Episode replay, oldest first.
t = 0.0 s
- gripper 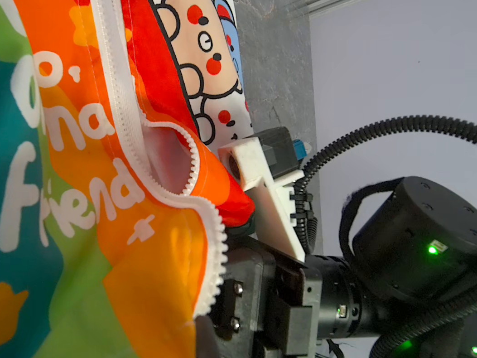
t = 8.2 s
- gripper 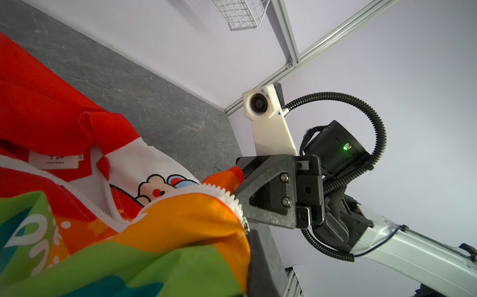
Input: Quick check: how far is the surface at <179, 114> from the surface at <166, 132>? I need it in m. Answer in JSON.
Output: {"answer_m": 0.093}
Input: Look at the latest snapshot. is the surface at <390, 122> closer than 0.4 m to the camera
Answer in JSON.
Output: {"answer": false}
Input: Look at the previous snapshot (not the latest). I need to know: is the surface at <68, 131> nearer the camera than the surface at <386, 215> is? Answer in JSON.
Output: {"answer": true}
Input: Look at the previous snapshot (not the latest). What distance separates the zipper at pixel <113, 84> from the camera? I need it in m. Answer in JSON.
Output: {"answer_m": 0.164}
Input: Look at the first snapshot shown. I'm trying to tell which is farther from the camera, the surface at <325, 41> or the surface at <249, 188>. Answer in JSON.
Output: {"answer": "surface at <325, 41>"}
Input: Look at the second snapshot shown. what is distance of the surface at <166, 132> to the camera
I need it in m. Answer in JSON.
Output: {"answer_m": 0.424}
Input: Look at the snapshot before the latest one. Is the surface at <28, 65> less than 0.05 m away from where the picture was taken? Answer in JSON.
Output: {"answer": false}
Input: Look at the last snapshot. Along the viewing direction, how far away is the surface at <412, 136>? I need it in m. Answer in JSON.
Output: {"answer_m": 0.558}
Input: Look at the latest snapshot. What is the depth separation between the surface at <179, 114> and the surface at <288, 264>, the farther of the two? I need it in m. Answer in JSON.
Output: {"answer_m": 0.182}
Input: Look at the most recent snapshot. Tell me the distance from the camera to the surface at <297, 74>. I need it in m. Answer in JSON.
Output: {"answer_m": 0.740}
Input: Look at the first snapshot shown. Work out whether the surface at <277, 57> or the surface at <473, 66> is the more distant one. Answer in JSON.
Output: {"answer": "surface at <473, 66>"}
